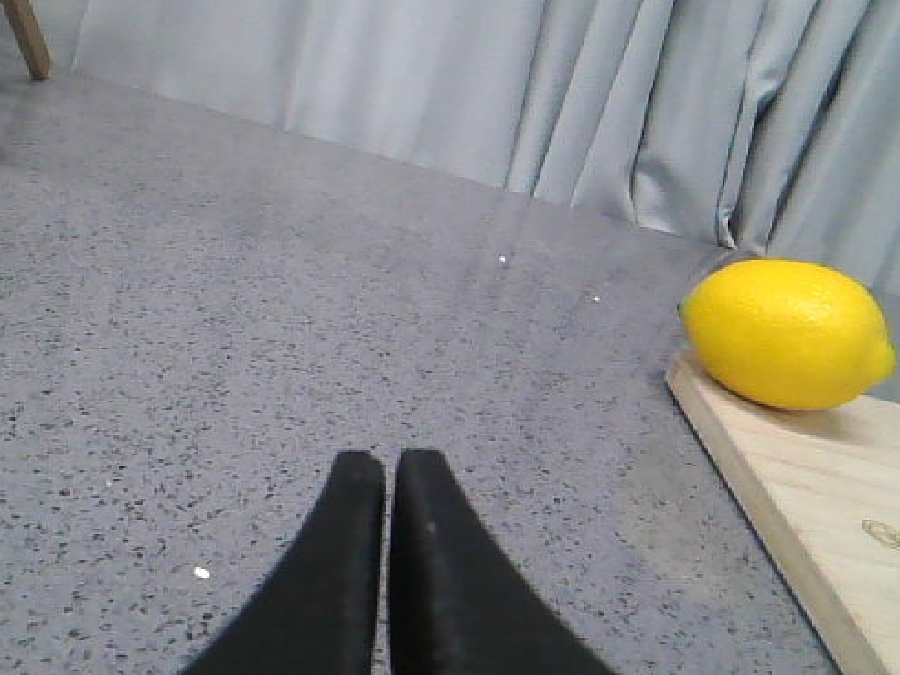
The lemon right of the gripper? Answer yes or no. Yes
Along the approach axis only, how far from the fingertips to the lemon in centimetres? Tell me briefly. About 24.7 cm.
